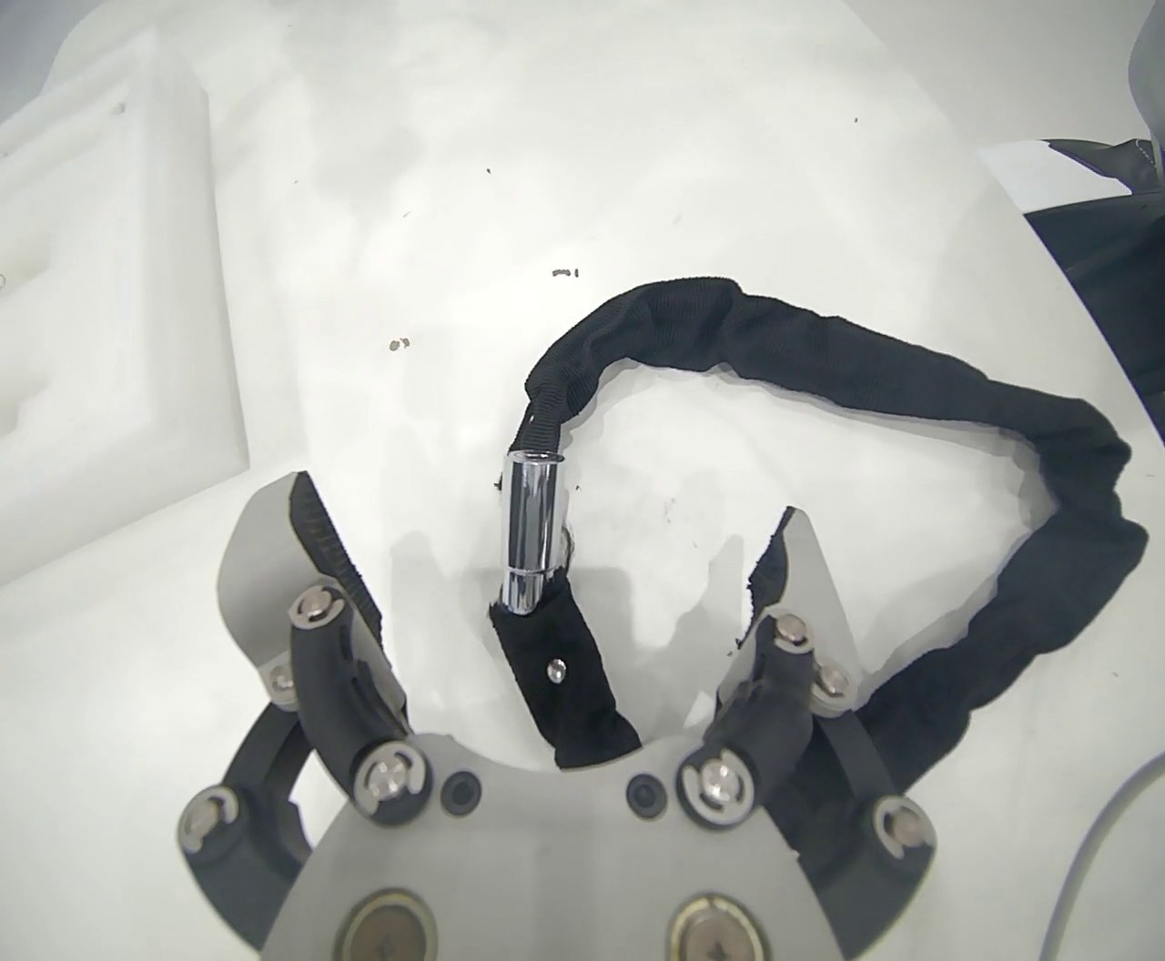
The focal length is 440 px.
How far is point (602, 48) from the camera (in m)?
0.232
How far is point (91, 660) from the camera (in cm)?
17.1
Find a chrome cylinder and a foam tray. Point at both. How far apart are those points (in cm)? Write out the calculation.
Chrome cylinder: at (532, 528), depth ≈ 12.8 cm
Foam tray: at (110, 273), depth ≈ 17.7 cm
Gap in the image plane ≈ 21.9 cm
Depth gap = 17.7 - 12.8 = 4.9 cm
Distance = sqrt(gap in the image plane^2 + depth gap^2) = sqrt(21.9^2 + 4.9^2) = 22.4 cm
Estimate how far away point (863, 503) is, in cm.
15.4
